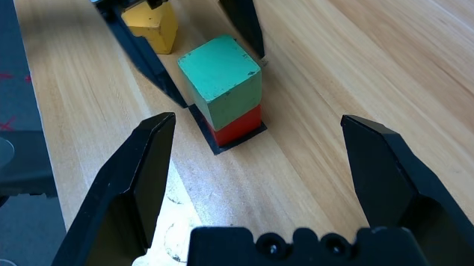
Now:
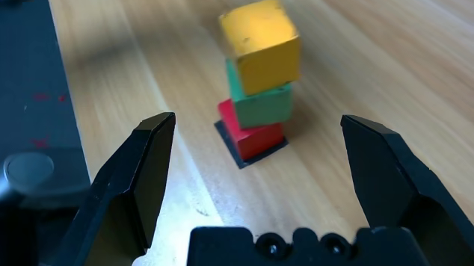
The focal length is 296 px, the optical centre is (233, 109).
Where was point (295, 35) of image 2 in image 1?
moved
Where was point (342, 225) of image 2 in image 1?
[319, 212]
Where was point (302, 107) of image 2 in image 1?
[281, 91]
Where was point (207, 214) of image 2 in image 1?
[179, 202]
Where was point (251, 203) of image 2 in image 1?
[226, 190]
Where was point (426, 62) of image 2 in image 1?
[407, 48]
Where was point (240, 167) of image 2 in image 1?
[215, 153]
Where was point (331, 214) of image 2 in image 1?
[308, 202]
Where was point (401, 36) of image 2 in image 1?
[383, 20]
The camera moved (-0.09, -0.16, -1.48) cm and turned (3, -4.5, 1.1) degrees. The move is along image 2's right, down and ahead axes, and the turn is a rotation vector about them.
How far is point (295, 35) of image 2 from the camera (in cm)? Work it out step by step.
Match in image 1: it moved, so can't triangulate
Depth ≈ 16.5 cm
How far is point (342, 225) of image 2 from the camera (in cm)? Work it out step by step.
Match in image 1: (319, 212)
Lens distortion: small
With the camera's turn undone = (319, 212) rotated by (-3, 4.5, -1.1) degrees = (349, 231)
Disparity in x = 349 − 342 = 7 px, too small to triangulate
Depth ≈ 21.3 cm
